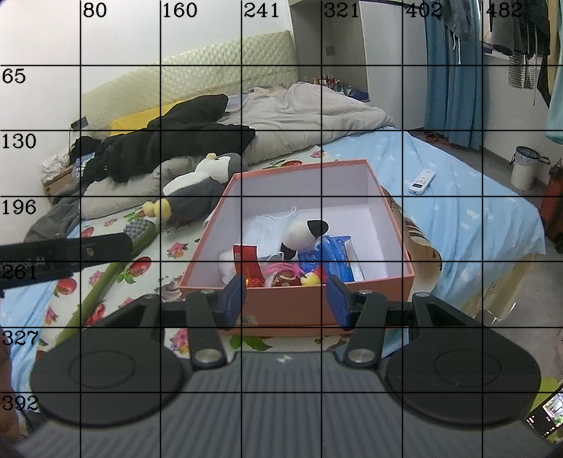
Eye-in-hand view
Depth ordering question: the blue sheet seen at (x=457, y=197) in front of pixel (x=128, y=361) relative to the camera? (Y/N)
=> N
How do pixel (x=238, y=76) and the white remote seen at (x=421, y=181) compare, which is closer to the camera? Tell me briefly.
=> The nearer one is the white remote seen at (x=421, y=181).
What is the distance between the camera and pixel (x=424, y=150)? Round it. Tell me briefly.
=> It's 32 in away.
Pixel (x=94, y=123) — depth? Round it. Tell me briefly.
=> Its depth is about 64 in.
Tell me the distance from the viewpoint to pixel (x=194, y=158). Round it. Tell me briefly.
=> Its depth is about 32 in.
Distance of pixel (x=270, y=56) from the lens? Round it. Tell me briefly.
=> Depth: 73 in.
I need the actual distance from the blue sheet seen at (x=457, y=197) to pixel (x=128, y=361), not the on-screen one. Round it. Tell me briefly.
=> About 28 in, straight-line.
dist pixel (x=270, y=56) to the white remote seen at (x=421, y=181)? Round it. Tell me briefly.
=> Best guess: 70 in.
